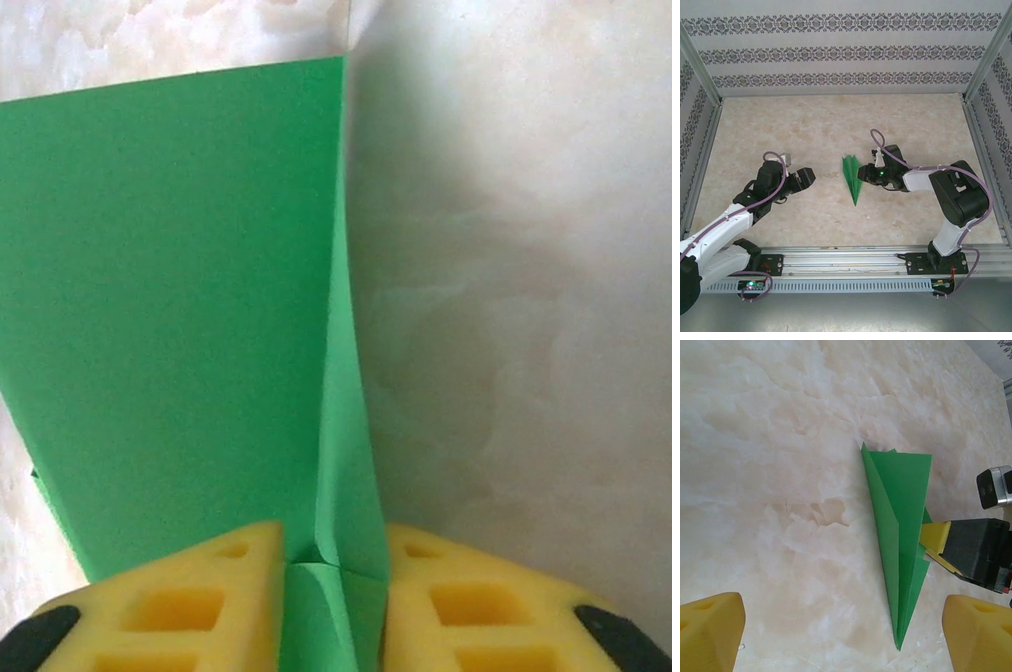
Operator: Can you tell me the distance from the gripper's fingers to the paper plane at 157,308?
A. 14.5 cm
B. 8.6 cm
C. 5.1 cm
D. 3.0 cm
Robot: C
